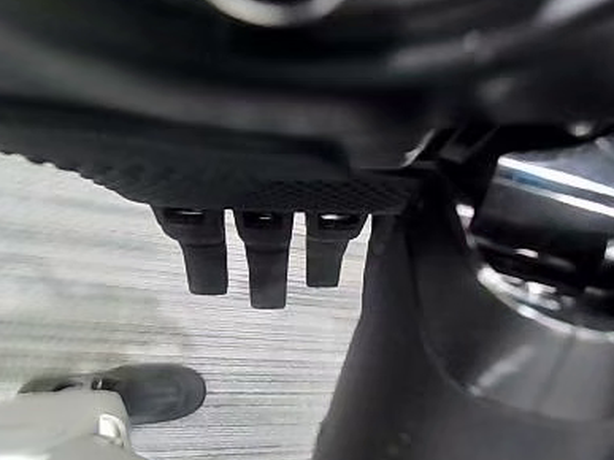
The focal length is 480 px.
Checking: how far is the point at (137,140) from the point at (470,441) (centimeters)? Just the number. 5.8
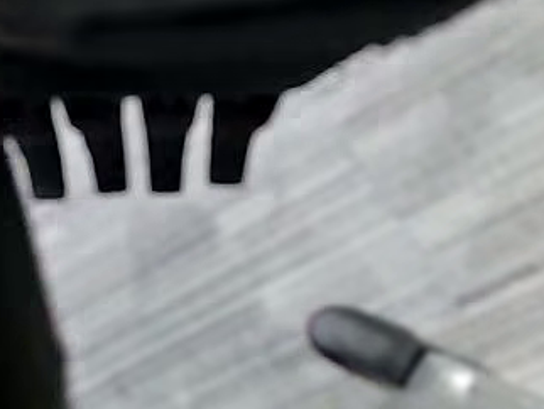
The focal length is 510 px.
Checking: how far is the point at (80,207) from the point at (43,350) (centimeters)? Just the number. 62.7
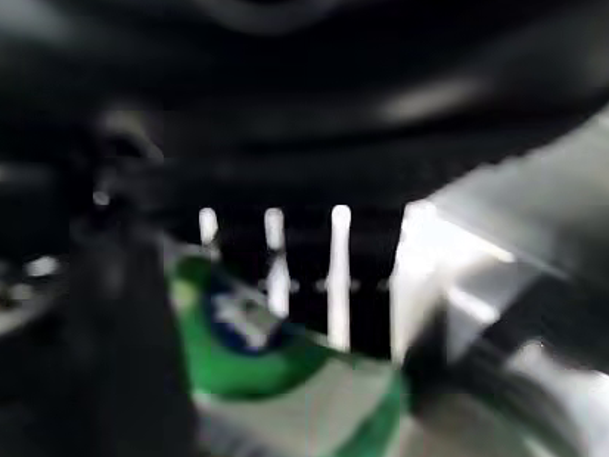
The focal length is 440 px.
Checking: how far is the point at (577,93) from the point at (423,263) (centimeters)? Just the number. 8.2
